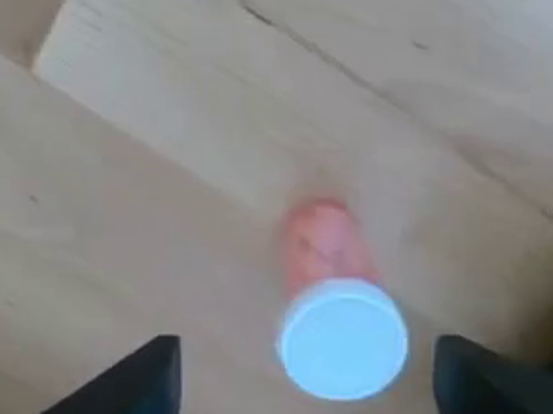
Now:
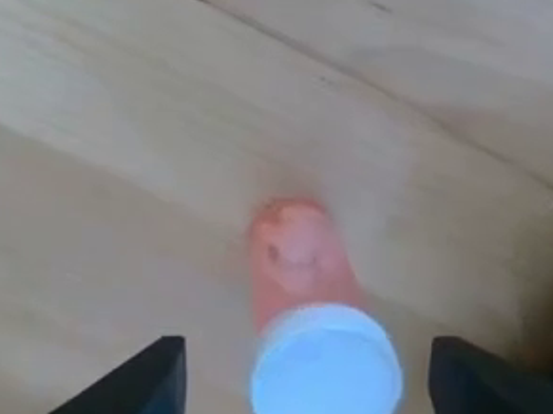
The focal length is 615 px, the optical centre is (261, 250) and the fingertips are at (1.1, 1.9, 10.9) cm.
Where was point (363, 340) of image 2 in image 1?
[378, 311]
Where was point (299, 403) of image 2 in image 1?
[320, 358]
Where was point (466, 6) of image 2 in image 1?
[494, 55]
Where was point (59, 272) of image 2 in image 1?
[117, 244]
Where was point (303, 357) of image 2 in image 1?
[325, 323]
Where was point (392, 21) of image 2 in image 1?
[430, 60]
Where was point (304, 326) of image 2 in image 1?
[328, 295]
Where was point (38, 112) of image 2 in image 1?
[123, 104]
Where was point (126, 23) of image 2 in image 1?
[207, 37]
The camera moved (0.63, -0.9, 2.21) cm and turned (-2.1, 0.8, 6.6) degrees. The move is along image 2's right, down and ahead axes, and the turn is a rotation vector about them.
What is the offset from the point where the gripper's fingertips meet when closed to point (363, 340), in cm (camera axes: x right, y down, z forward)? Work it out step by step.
In image 1: (378, 311)
Lens distortion: small
Without the rotation = (378, 311) rotated by (2.1, -0.8, -6.6) degrees = (374, 275)
Disparity in y = 275 − 340 = -65 px
Pixels from centre = 275 − 250 = 25 px
Depth = (focal length × move down − pixels from centre × move ahead) ÷ disparity = (615 × (-0.9) − 25 × 2.21) ÷ (-65) = (-553.5 − 55.25) ÷ (-65) = -608.75 ÷ (-65) = 9.4 cm
Right of the camera = (x − centre x) × depth ÷ focal length = (363 − 261) × 9.4 ÷ 615 = 1.6 cm
Down from the camera = (y − centre y) × depth ÷ focal length = (340 − 250) × 9.4 ÷ 615 = 1.4 cm
Offset = (right, down, depth) − fingertips = (1.6, 1.4, 9.4) − (1.1, 1.9, 10.9) = (0.5, -0.5, -1.5) cm
Between the fingers? yes
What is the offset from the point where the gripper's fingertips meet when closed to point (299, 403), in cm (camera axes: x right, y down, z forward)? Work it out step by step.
In image 1: (320, 358)
Lens distortion: small
Without the rotation = (320, 358) rotated by (2.1, -0.8, -6.6) degrees = (322, 328)
Disparity in y = 328 − 403 = -75 px
Pixels from centre = 328 − 250 = 78 px
Depth = (focal length × move down − pixels from centre × move ahead) ÷ disparity = (615 × (-0.9) − 78 × 2.21) ÷ (-75) = (-553.5 − 172.38) ÷ (-75) = -725.88 ÷ (-75) = 9.7 cm
Right of the camera = (x − centre x) × depth ÷ focal length = (299 − 261) × 9.7 ÷ 615 = 0.6 cm
Down from the camera = (y − centre y) × depth ÷ focal length = (403 − 250) × 9.7 ÷ 615 = 2.4 cm
Offset = (right, down, depth) − fingertips = (0.6, 2.4, 9.7) − (1.1, 1.9, 10.9) = (-0.5, 0.5, -1.2) cm
Between the fingers? yes
